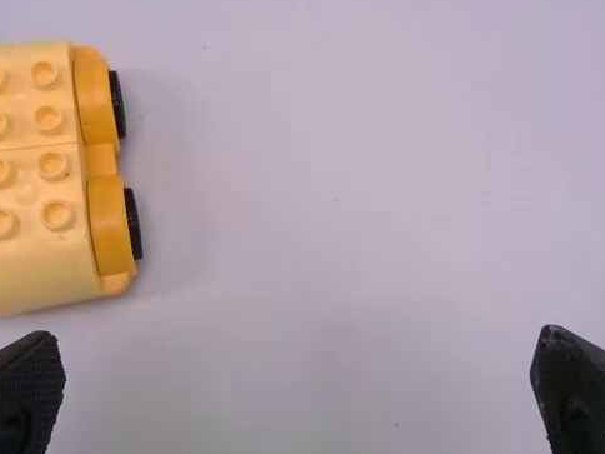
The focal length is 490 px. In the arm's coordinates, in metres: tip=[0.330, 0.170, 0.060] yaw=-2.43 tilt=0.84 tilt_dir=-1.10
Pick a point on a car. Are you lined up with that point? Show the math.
Car: pixel (33, 185)
Spot straight below the gripper: (232, 357)
Error right in the picture ≈ -0.068 m
Error up in the picture ≈ 0.050 m
Picture right, in the arm's axes = (cos(yaw), sin(yaw)) = (cos(-2.43), sin(-2.43)) = (-0.757, -0.653)
Picture up, in the arm's axes = (-sin(yaw), cos(yaw)) = (0.653, -0.757)
Move = error right × picture right + error up × picture up = -0.068 × (-0.757, -0.653) + 0.050 × (0.653, -0.757) = (0.084, 0.007) m
New position = tip + move = (0.330, 0.170) + (0.084, 0.007) = (0.414, 0.177) m
Length of the move = √(0.084² + 0.007²) = 0.084 m
Lined up (within 0.02 m)? 0.084 ≥ 0.02, so no
